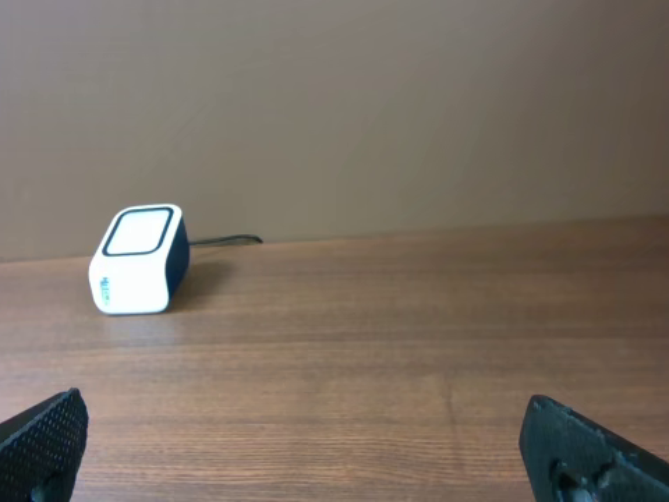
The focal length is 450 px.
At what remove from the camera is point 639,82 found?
55.5 centimetres

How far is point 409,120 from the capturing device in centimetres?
57.3

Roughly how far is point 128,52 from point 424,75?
361 millimetres

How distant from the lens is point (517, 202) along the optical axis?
623 mm

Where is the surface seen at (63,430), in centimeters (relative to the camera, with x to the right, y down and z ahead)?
(-5.2, 3.4, 8.3)

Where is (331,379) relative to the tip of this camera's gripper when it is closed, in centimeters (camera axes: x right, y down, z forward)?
(0.3, 7.3, 28.3)

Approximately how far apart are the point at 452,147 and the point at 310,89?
0.638 feet

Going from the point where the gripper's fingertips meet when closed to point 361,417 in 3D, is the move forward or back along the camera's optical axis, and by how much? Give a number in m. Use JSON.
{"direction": "forward", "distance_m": 0.243}

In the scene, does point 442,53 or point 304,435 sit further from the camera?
point 442,53

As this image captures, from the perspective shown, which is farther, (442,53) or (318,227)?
(318,227)

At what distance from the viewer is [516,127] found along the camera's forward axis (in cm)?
57.8

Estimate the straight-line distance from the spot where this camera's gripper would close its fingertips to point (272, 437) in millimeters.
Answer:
255

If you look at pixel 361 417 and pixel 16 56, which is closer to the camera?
pixel 361 417

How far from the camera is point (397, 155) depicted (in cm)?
59.3

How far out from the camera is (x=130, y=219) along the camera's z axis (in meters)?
0.530

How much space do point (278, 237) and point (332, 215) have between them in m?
0.085

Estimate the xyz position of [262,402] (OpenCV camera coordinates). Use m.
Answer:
(-0.058, 0.121, 0.359)

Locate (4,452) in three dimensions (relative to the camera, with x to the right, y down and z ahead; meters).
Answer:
(-0.051, 0.031, 0.067)

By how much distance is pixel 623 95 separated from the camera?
22.08 inches

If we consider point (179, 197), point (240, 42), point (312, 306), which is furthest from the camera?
point (179, 197)

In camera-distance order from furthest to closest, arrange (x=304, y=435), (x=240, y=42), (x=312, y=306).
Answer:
(x=240, y=42), (x=312, y=306), (x=304, y=435)

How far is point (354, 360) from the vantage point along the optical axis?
15.70 inches

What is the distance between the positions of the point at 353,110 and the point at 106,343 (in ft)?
1.283

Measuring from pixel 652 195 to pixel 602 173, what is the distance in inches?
3.06

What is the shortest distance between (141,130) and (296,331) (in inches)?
13.66

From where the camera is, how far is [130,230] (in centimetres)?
51.4

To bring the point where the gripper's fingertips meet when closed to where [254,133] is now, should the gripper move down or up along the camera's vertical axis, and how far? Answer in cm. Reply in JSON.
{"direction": "up", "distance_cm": 18.7}
